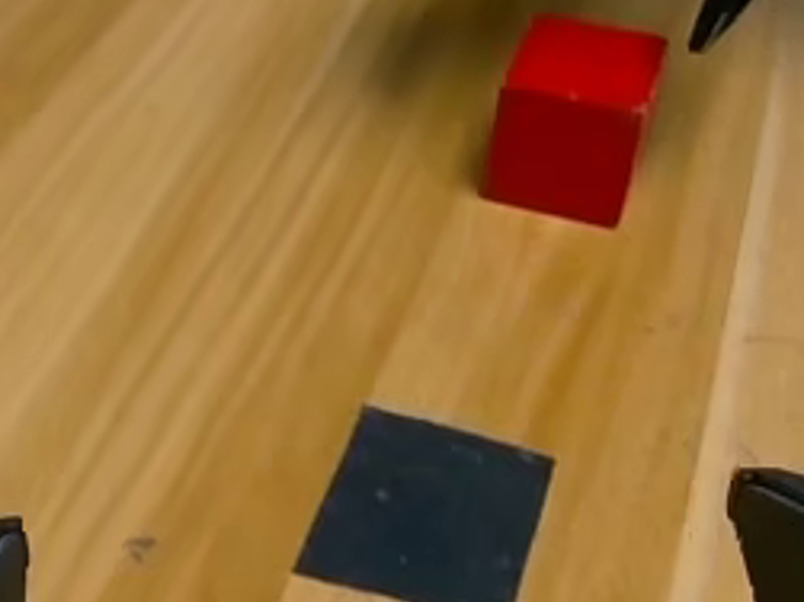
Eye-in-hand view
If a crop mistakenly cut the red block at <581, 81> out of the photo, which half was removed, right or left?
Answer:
Right.
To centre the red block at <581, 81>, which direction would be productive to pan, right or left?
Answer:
Right.
